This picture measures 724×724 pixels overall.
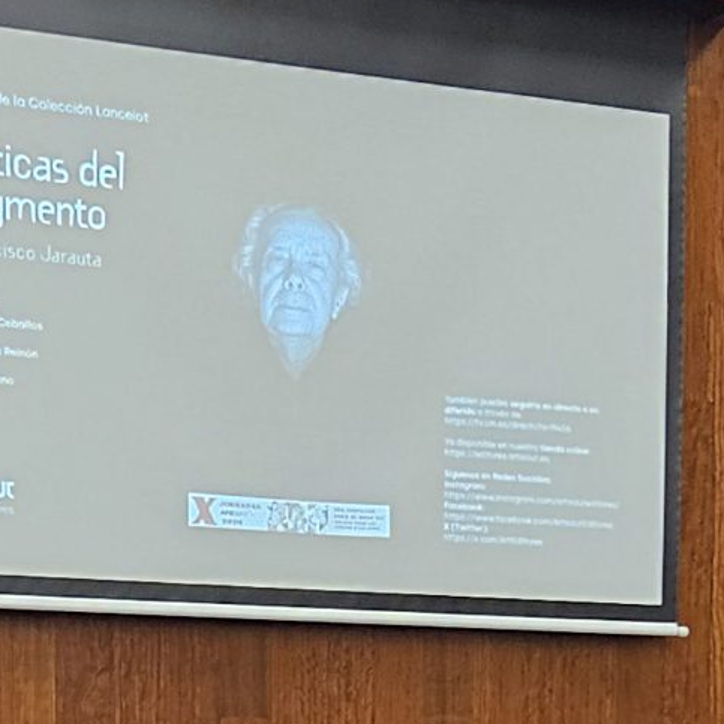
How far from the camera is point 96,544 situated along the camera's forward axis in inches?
209

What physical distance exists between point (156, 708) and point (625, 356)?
144 cm

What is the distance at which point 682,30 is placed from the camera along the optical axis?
6.10 metres

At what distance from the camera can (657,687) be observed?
5972 mm

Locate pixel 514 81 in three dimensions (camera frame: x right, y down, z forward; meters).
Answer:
(0.36, -0.66, 5.89)

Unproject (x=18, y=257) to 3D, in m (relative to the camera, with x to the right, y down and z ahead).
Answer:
(-0.73, -0.22, 5.30)

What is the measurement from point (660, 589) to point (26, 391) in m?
1.65

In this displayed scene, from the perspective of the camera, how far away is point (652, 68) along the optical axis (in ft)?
19.9

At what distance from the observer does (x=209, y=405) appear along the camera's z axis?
5475mm

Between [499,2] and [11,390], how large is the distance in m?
1.52

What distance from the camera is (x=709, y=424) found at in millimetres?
6109

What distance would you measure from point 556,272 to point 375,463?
0.67 metres

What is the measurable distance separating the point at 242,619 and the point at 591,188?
4.47ft

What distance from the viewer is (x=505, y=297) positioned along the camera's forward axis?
5846 millimetres

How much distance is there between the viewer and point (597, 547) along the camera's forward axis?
5.89 metres

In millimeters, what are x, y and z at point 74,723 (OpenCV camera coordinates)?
(-612, 768, 5281)

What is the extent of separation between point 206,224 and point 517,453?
3.04ft

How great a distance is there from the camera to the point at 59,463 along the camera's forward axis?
17.3 feet
